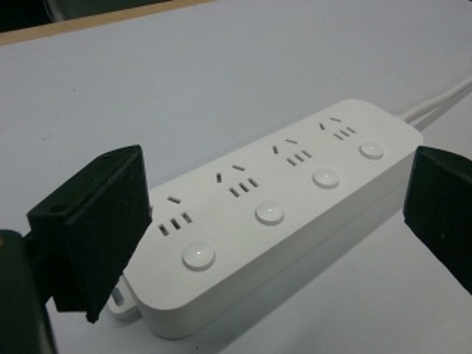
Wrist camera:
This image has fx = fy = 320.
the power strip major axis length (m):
0.215
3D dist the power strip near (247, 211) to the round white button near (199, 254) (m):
0.034
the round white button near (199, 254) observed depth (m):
0.145
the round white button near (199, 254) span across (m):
0.014
